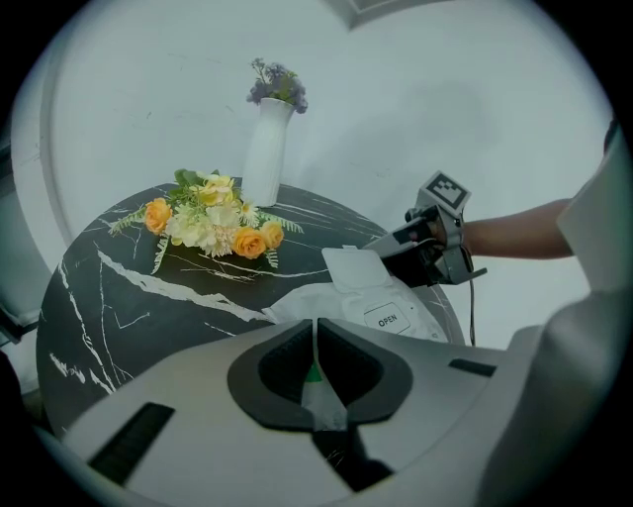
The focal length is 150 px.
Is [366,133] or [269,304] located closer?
[269,304]

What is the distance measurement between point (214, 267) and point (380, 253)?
8.63 inches

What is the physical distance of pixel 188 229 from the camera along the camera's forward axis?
0.437 ft

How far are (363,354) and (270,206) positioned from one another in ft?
1.212

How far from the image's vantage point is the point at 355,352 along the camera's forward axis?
0.068m

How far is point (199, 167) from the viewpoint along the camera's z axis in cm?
37.9

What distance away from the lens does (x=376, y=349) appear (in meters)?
0.064

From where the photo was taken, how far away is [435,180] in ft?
0.577

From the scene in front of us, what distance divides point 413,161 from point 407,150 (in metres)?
0.048

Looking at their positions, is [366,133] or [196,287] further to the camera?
[366,133]

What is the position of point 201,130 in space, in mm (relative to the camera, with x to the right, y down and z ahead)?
(-346, -365, 309)

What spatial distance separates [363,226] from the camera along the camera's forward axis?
0.478 metres

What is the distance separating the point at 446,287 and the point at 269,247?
0.617m

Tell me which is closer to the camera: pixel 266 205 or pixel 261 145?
pixel 261 145

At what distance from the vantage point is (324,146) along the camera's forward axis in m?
0.594

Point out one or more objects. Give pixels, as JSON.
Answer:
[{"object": "pack", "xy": [396, 315]}]

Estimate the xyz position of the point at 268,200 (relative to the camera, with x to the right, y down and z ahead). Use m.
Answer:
(-0.115, -0.123, 0.346)

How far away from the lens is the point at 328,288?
13.8 cm
